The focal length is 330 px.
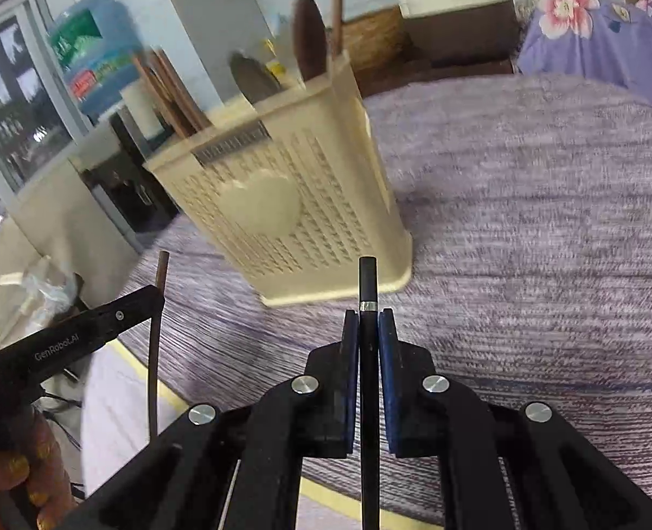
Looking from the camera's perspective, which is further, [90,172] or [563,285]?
[90,172]

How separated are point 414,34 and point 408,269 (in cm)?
56.3

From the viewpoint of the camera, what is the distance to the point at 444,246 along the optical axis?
245 mm

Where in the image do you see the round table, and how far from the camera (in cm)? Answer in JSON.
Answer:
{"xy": [584, 238], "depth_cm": 18.4}

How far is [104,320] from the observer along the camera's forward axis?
140mm

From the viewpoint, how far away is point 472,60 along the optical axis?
0.518 metres

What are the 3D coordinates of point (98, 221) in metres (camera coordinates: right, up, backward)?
(-0.837, 0.134, -1.004)

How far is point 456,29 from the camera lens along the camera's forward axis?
470 mm

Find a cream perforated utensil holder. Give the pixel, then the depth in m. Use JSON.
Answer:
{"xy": [291, 216], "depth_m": 0.203}

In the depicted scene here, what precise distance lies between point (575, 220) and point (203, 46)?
1.036 meters

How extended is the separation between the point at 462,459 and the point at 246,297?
275 millimetres

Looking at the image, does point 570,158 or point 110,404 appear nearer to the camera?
point 570,158

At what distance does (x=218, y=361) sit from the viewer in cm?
26.8

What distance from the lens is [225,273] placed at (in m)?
0.351

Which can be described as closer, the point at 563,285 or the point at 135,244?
the point at 563,285

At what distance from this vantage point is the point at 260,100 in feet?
0.656

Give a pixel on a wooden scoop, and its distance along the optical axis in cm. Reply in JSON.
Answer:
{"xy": [310, 37], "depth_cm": 12.2}

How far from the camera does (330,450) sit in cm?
6.7

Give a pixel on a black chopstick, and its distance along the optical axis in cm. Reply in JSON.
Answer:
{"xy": [368, 281], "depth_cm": 13.4}

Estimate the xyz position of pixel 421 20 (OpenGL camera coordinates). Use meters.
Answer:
(0.169, 0.461, -0.491)

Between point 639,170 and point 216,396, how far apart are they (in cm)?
40.6
